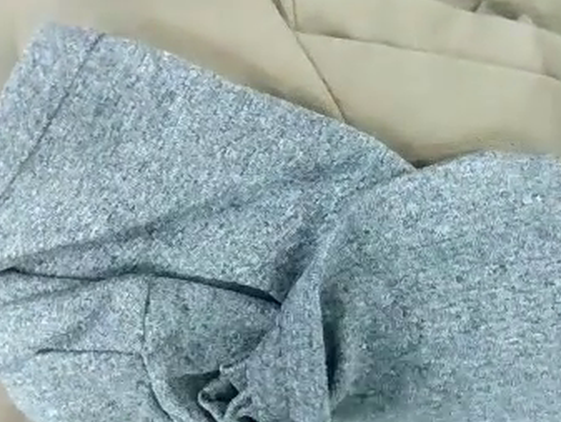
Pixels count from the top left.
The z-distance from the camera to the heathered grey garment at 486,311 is 122 mm.
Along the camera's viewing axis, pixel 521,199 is 119 mm out.
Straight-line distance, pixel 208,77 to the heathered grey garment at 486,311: 77 mm.
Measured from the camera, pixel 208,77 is 126 mm away.
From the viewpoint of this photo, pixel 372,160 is 127 mm away.
